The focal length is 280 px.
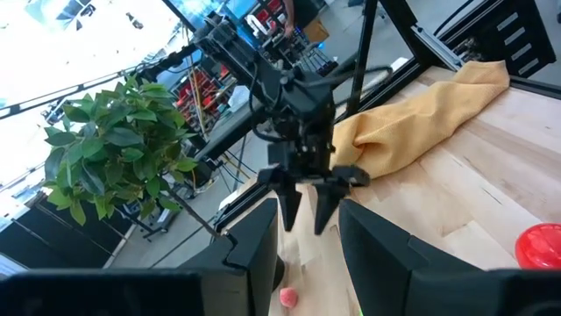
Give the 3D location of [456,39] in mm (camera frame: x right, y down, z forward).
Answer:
(435, -305, 705)

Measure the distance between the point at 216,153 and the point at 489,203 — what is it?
37.31 inches

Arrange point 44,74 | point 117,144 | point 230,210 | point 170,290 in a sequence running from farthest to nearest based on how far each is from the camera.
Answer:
point 44,74 > point 230,210 > point 117,144 > point 170,290

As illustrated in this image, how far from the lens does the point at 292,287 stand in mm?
542

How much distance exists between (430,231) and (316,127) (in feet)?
0.80

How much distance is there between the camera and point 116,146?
19.9 centimetres

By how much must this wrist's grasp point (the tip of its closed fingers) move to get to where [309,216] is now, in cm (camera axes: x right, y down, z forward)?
(5.4, 11.2, 56.9)

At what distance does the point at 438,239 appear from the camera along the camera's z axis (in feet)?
1.39

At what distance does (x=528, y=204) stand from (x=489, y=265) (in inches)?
4.07

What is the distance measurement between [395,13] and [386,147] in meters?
0.35

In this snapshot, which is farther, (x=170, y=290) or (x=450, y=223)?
(x=450, y=223)

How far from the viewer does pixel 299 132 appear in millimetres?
423

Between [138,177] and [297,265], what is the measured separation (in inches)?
17.32

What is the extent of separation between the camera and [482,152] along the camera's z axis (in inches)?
19.21

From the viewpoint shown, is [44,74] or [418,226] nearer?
[418,226]

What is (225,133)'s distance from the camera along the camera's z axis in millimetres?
1142

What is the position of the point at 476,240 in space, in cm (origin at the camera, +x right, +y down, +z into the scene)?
(26.6, 11.0, 38.7)

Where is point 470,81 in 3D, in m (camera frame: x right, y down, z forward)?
(0.376, -0.160, 0.564)

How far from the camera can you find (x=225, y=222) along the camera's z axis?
3.045 feet

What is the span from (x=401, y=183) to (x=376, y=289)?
527mm

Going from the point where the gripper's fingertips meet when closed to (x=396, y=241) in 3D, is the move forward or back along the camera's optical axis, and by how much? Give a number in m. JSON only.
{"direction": "back", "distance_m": 0.039}

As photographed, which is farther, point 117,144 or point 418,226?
point 418,226

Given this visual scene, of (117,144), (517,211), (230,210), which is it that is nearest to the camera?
(117,144)

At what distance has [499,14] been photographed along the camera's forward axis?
68.1 cm

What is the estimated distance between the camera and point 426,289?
52mm

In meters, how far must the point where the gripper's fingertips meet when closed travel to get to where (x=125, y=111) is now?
0.16

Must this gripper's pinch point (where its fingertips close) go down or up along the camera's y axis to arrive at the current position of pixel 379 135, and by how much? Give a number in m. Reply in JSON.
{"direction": "up", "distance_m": 0.071}
